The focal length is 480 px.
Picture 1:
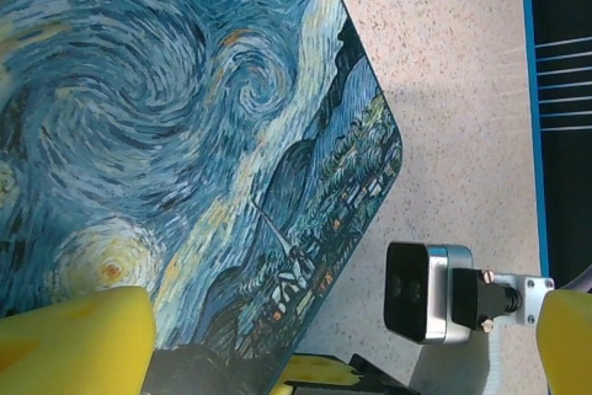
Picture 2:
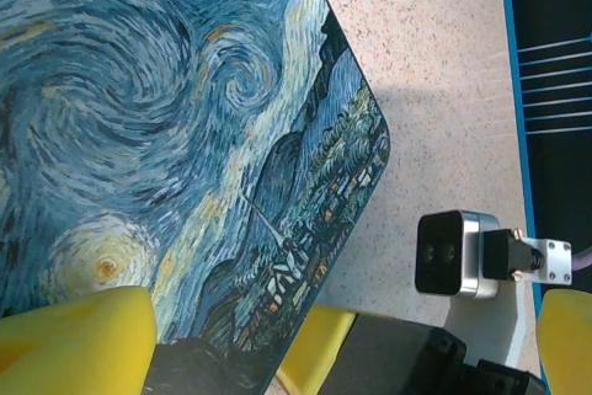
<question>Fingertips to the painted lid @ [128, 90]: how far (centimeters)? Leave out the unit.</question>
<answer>6.7</answer>
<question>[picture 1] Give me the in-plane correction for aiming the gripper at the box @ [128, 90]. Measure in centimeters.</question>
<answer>4.7 to the left, 3.5 up</answer>
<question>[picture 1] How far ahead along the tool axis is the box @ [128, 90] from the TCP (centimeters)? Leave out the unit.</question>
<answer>2.9</answer>
